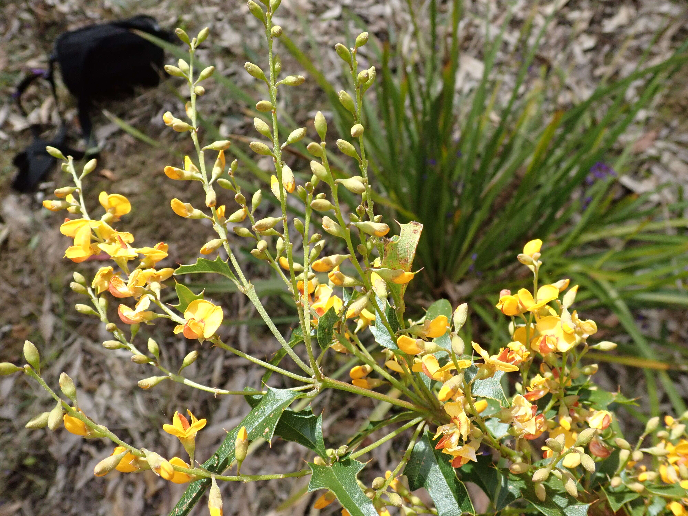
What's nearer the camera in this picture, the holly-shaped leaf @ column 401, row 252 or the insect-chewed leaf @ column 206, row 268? The holly-shaped leaf.
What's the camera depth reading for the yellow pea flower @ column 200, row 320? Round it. 7 in.
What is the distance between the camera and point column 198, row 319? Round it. 7 in.
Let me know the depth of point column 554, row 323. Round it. 7 in.
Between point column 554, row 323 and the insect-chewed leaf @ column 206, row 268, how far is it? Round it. 4 in.
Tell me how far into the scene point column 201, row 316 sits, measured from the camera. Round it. 7 in.
